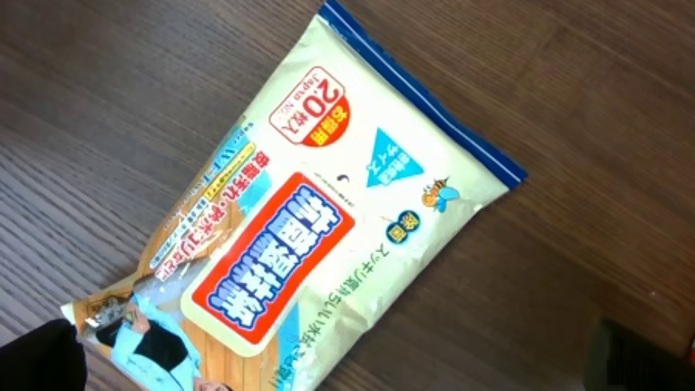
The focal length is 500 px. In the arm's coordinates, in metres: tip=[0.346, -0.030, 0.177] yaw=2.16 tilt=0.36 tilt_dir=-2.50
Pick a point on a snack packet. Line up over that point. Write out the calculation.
Snack packet: at (345, 178)
Going straight down, the gripper lands at: (339, 205)
Offset right in the picture ≈ 0.002 m
Offset up in the picture ≈ 0.014 m
Picture right, in the arm's axes = (cos(yaw), sin(yaw)) = (cos(2.16), sin(2.16)) = (-0.556, 0.831)
Picture up, in the arm's axes = (-sin(yaw), cos(yaw)) = (-0.831, -0.556)
Move = offset right × picture right + offset up × picture up = 0.002 × (-0.556, 0.831) + 0.014 × (-0.831, -0.556) = (-0.013, -0.006) m
Target = tip + move = (0.346, -0.030) + (-0.013, -0.006) = (0.333, -0.036) m
Length of the move = √((-0.013)² + (-0.006)²) = 0.014 m
Lined up already (within 0.02 m)? 0.014 < 0.02, so yes
